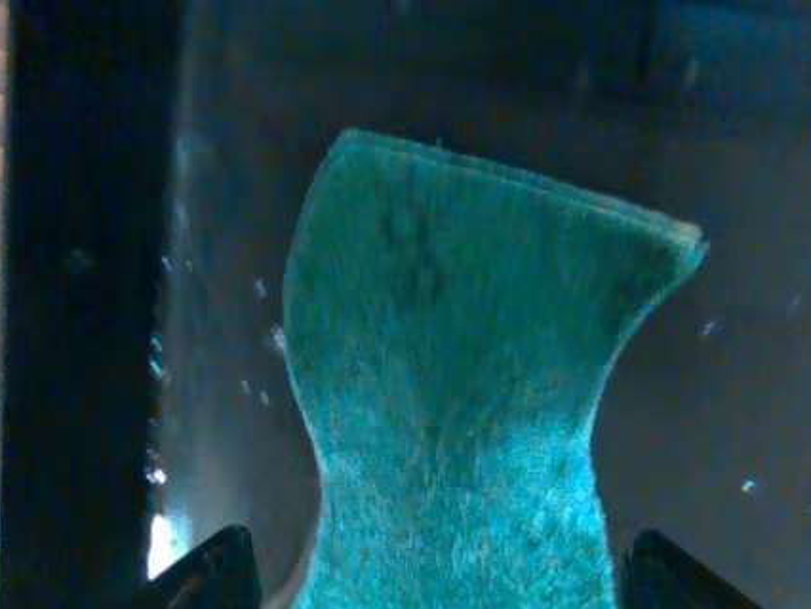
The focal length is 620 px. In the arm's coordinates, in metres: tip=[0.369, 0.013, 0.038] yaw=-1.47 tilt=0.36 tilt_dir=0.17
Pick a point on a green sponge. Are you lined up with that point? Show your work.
Green sponge: pixel (455, 381)
Where the gripper would land: (436, 519)
Gap right in the image: about 0.003 m
Gap up in the image: about 0.026 m
Image right, in the arm's axes = (cos(yaw), sin(yaw)) = (cos(-1.47), sin(-1.47)) = (0.101, -0.995)
Image up, in the arm's axes = (-sin(yaw), cos(yaw)) = (0.995, 0.101)
Move = gap right * image right + gap up * image up = 0.003 * (0.101, -0.995) + 0.026 * (0.995, 0.101) = (0.026, 0.000) m
Target = tip + move = (0.369, 0.013) + (0.026, 0.000) = (0.395, 0.013) m
Length of the move = sqrt(0.026^2 + 0.000^2) = 0.026 m
Lined up (within 0.02 m)? 0.026 >= 0.02, so no
